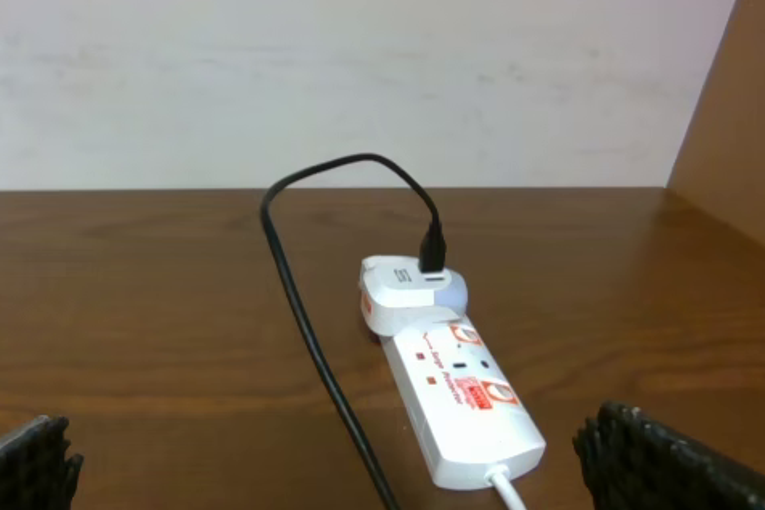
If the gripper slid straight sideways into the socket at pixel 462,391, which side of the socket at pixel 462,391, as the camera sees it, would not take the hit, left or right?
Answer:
right
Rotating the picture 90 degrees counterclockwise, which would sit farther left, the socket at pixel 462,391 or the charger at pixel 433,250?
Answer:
the charger
